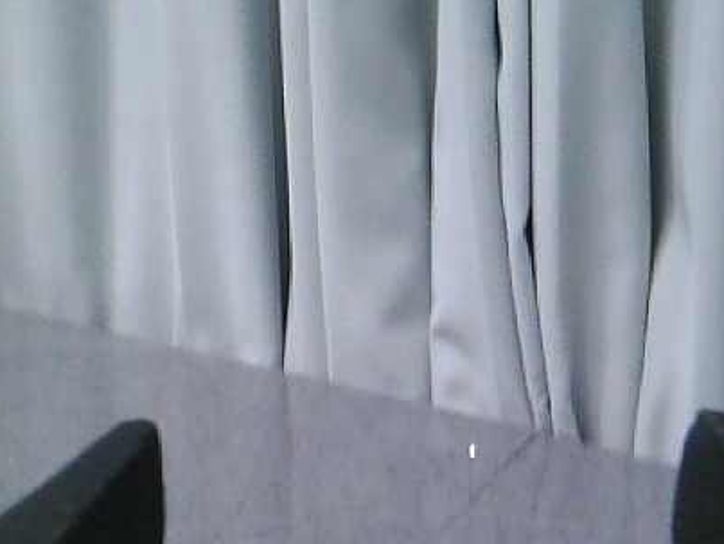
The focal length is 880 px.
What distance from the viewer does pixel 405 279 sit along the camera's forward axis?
0.597 metres

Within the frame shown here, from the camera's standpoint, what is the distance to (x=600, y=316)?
526mm

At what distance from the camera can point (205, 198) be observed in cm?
66.6

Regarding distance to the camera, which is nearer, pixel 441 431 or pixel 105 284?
pixel 441 431

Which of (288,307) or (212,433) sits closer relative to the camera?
(212,433)

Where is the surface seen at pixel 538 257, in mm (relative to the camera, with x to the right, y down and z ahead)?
(106, -9, 521)

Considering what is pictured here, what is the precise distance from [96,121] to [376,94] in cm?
28.6

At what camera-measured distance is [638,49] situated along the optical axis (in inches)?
19.25

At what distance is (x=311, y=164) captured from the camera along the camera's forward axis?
0.602m

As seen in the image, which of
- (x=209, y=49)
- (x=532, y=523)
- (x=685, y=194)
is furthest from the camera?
(x=209, y=49)

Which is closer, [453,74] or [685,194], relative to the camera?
[685,194]

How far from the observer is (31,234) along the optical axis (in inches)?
30.56

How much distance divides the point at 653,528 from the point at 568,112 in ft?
0.751

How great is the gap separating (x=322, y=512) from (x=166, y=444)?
0.128 m

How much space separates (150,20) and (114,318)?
0.247 m

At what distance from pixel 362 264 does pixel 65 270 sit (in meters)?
0.304

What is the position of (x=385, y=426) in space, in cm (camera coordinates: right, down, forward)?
(1.5, 9.8, 56.4)

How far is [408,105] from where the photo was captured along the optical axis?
0.583 metres

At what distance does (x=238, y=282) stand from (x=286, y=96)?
0.491ft

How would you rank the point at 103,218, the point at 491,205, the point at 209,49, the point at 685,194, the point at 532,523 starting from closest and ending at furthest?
the point at 532,523, the point at 685,194, the point at 491,205, the point at 209,49, the point at 103,218

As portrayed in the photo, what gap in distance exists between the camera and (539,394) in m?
0.549

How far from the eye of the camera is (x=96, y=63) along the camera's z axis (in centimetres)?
73.7

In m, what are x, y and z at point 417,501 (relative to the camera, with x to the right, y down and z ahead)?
(0.030, 0.120, 0.465)
